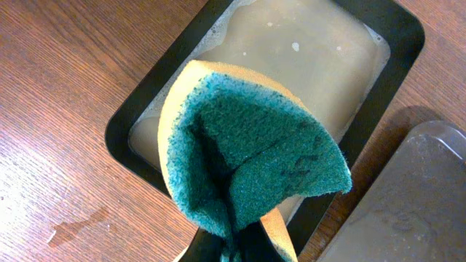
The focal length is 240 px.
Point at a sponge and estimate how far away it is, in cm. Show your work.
Pixel: (250, 153)
Edges: (165, 182), (304, 107)
Apparent size = √((304 − 165)² + (182 − 107)²) = 158 px
Physical size ≈ 4.6 cm
Depth = focal length × physical size / apparent size = 240 × 4.6 / 158 = 7.0 cm
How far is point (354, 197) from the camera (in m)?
0.247
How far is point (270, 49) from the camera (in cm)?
25.0
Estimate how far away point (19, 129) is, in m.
0.213
